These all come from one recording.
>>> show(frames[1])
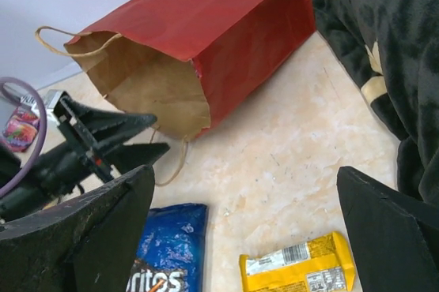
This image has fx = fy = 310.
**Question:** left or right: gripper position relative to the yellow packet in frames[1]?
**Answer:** left

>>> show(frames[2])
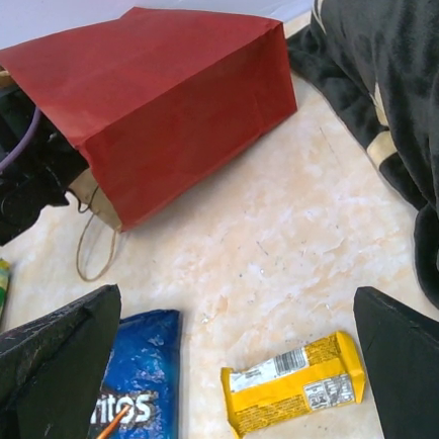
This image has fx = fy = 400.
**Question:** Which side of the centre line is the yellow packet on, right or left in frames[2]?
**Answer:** right

